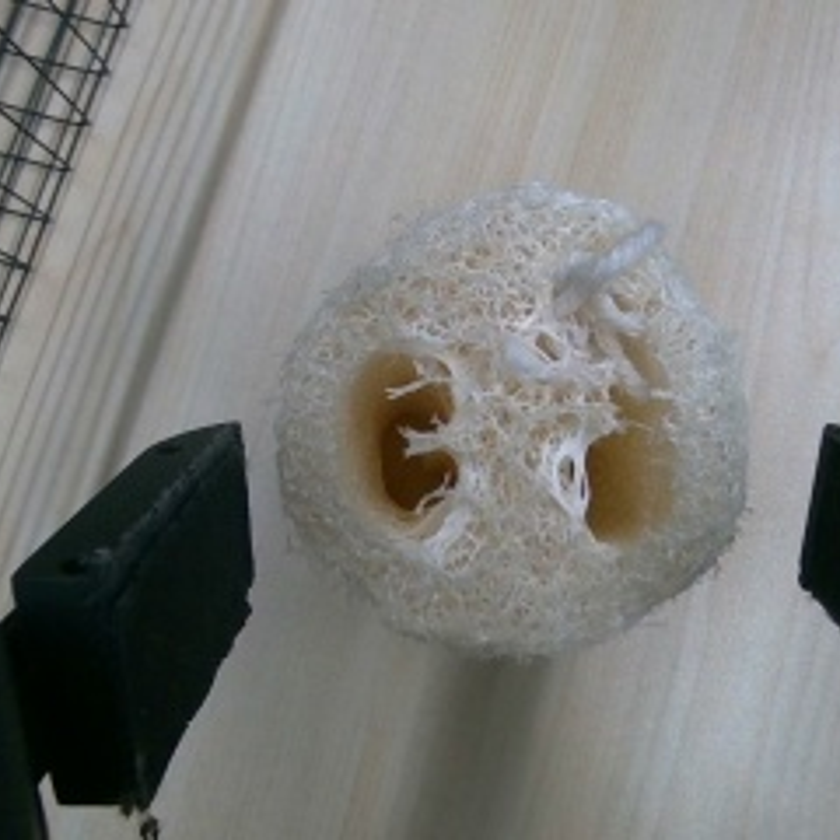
### What gripper opening do I need for the loofah sponge at [509, 421]?
In reality, the loofah sponge at [509, 421] is 5.8 centimetres wide.

### Estimate the camera's range to the loofah sponge at [509, 421].
Looking through the camera, the loofah sponge at [509, 421] is about 9.5 centimetres away.

